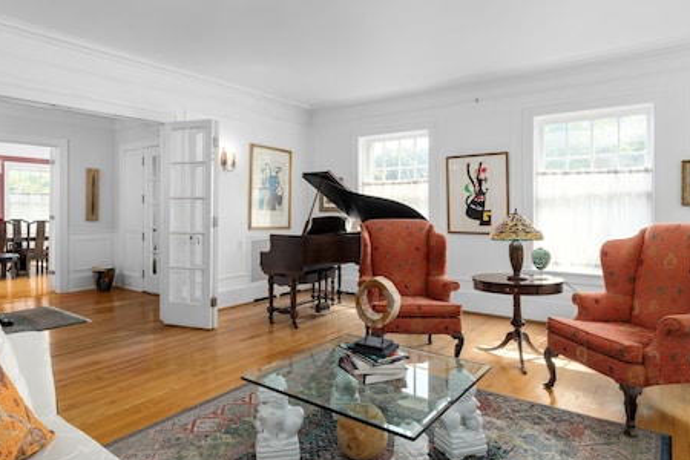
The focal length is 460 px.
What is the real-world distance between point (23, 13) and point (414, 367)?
12.5ft

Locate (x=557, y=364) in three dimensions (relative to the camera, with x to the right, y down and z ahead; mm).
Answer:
(1654, 1048, 3783)

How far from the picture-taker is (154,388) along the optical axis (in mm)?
3087

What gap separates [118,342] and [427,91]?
4.47m

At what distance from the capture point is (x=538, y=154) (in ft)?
17.0

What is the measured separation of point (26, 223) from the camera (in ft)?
30.4

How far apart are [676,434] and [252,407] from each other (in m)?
2.38

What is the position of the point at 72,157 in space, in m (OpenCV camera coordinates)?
(-4.05, -1.09, 6.55)

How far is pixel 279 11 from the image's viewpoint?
11.4 feet

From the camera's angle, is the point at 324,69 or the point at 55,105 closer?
the point at 55,105

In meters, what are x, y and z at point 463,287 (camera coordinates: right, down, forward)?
(1.39, 0.67, 5.58)

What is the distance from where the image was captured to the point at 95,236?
6885mm

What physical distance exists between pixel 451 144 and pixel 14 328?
17.1 feet

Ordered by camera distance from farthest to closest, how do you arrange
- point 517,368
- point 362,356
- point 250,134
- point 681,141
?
1. point 250,134
2. point 681,141
3. point 517,368
4. point 362,356

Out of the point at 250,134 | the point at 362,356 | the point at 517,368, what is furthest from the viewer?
the point at 250,134

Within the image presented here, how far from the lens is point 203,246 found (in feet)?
15.4

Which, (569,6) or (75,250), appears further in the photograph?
(75,250)

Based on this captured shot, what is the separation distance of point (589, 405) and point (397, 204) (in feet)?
7.83

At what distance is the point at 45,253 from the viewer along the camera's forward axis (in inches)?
344

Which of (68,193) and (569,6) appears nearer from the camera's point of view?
(569,6)

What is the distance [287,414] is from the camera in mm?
2231

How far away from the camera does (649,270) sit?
3.25 m

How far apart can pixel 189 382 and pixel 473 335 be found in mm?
2731
